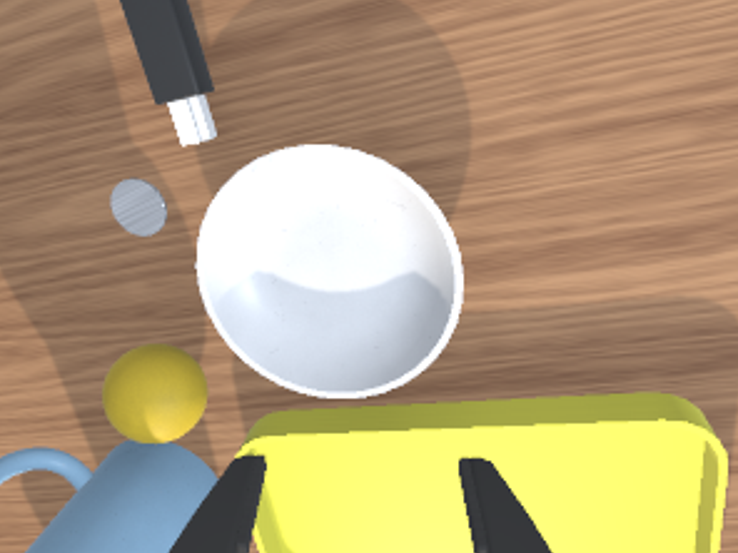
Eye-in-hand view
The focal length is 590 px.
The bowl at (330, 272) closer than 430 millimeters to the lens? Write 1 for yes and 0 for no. 1
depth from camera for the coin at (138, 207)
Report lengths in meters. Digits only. 0.238
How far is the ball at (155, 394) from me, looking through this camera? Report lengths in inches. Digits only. 8.9
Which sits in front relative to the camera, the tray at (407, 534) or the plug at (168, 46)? plug
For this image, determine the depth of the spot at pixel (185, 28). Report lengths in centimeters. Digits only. 20.2
